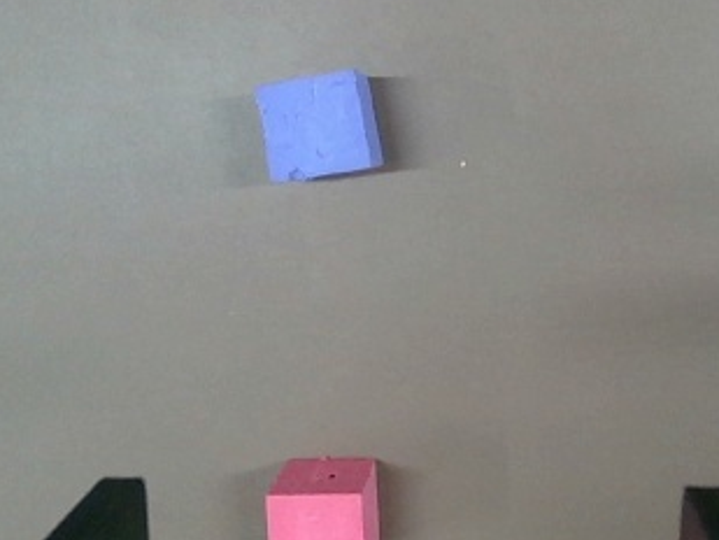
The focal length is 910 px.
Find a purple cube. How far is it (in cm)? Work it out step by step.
Pixel: (319, 129)
Endpoints: (263, 136), (377, 117)
Apparent span = sqrt((377 - 263)^2 + (136 - 117)^2) = 116 px
Physical span: about 6.9 cm
Depth = focal length * physical span / apparent span = 910 * 6.9 / 116 = 54.1 cm
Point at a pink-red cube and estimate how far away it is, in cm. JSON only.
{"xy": [322, 527], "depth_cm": 54.9}
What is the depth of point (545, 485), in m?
0.603
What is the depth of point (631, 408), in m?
0.598
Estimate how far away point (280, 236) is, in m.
0.595
